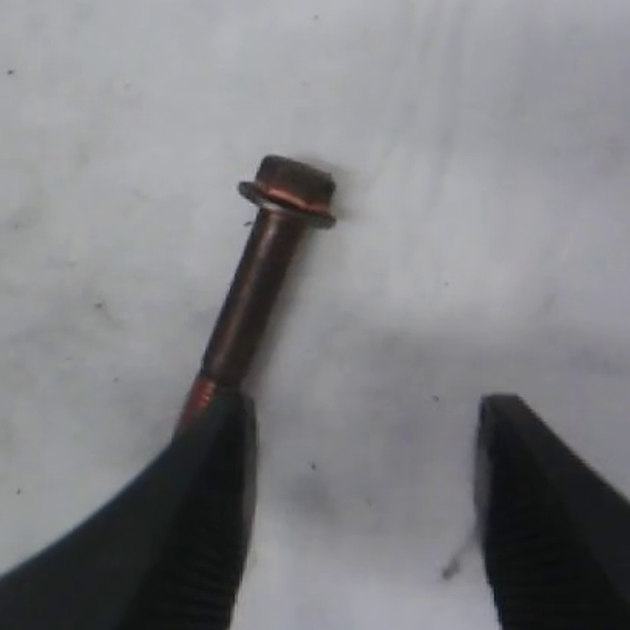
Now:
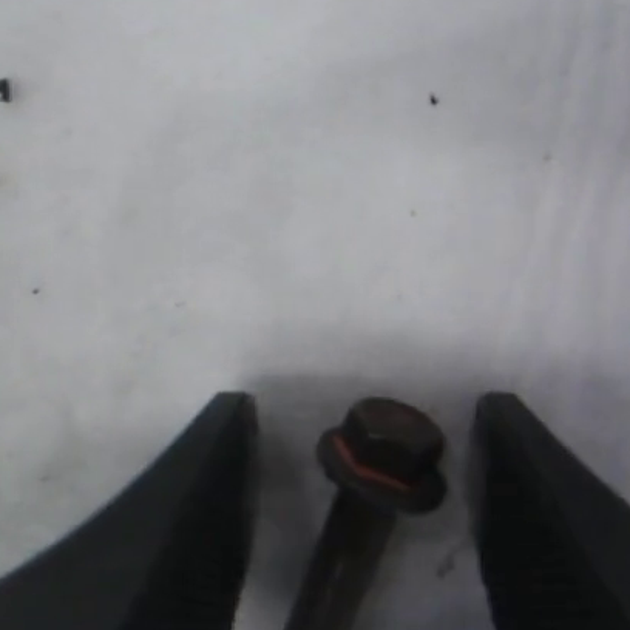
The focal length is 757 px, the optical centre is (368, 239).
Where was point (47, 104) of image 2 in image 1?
out of view
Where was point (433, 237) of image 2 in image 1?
[331, 35]
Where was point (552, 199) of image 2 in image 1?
[422, 8]
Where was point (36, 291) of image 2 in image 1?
[10, 70]
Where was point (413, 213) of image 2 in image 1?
[316, 16]
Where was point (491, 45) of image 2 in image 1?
out of view
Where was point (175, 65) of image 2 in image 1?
out of view
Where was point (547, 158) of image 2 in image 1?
out of view
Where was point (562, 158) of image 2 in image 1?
out of view
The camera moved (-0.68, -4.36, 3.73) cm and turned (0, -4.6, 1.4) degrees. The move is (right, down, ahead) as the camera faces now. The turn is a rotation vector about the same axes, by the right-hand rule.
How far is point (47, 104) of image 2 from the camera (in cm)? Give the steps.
In image 1: out of view, so can't triangulate
Estimated depth ≈ 13.1 cm
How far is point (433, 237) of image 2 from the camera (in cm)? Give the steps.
In image 1: (331, 35)
Lens distortion: small
Without the rotation = (331, 35) rotated by (0, 4.6, -1.4) degrees = (387, 35)
Shift in y = 35 - 237 = -202 px
Pixels from centre = 35 - 239 = -204 px
Depth = (focal length × move down - pixels from centre × move ahead) / shift = (757 × (-4.36) - (-204) × 3.73) / (-202) = (-3300.52 - (-760.92)) / (-202) = -2539.6 / (-202) = 12.6 cm
